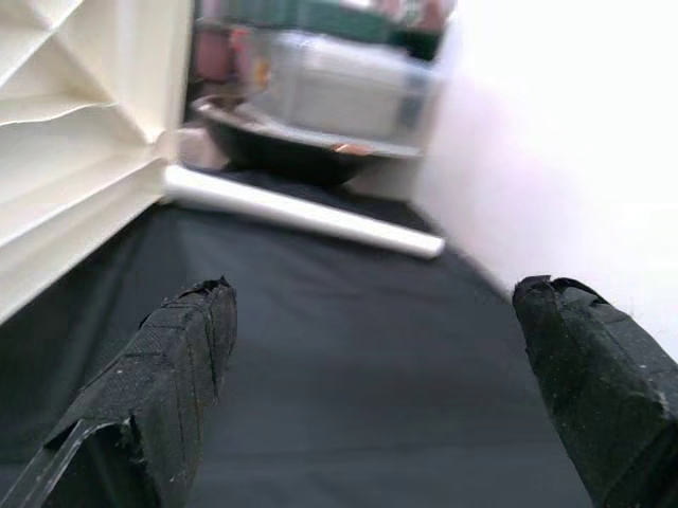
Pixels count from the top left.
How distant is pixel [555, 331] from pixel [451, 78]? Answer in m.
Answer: Approximately 0.651 m.
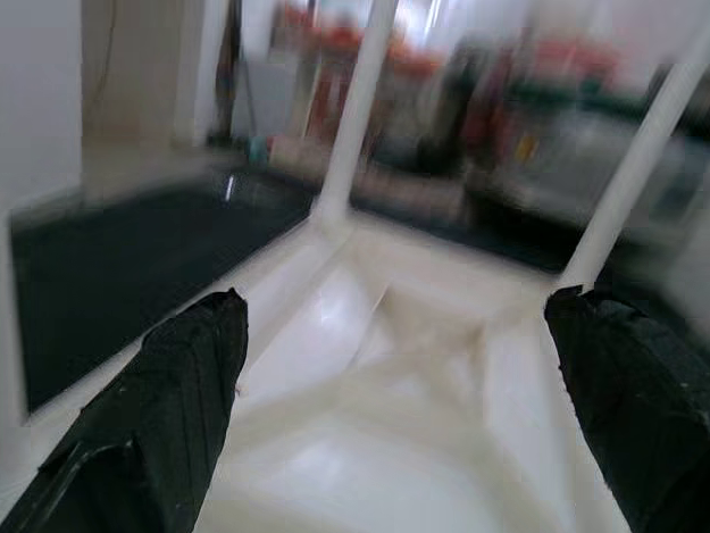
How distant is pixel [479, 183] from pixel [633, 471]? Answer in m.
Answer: Approximately 0.829 m.
